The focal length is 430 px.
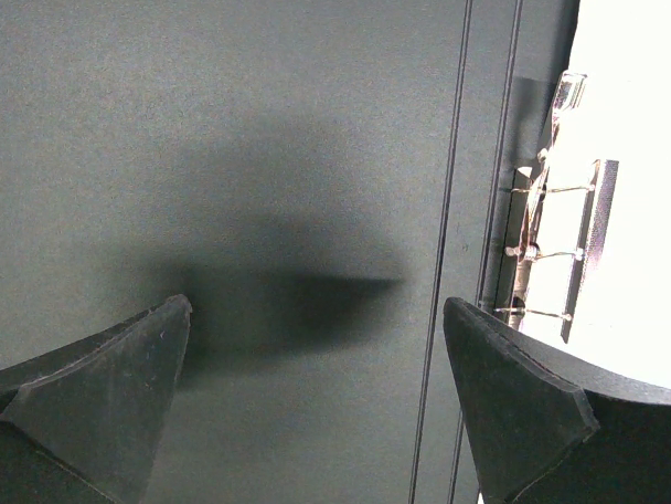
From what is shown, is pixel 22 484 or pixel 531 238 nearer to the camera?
pixel 22 484

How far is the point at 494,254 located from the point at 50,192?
0.160 meters

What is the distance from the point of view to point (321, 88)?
145mm

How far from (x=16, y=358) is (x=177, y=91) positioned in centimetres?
10.4

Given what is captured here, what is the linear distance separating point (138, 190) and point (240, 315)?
0.055m

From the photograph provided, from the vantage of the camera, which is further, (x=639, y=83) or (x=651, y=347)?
(x=651, y=347)

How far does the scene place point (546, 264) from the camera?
0.547 feet

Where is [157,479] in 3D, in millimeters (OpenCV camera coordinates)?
(-69, 87, 165)

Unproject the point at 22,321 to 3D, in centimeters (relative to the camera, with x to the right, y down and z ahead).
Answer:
(-10.4, 2.3, 14.2)

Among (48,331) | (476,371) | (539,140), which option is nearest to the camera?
(476,371)

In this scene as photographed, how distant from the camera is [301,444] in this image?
0.175m

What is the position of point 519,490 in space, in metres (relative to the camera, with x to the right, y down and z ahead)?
(0.039, 0.050, 0.090)

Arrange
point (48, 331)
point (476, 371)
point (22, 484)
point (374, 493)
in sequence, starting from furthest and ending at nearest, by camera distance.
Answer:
point (374, 493)
point (48, 331)
point (476, 371)
point (22, 484)

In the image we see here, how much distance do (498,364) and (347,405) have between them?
3.51 inches

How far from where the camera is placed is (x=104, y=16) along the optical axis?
0.416 ft

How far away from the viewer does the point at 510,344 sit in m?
0.099

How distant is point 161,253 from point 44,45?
69mm

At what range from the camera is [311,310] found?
16.2 centimetres

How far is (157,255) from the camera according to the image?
14.6 cm

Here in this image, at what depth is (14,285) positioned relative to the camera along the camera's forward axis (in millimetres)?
139

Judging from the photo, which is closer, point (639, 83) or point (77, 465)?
point (77, 465)

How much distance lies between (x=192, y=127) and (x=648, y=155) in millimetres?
180

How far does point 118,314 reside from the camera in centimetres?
14.7
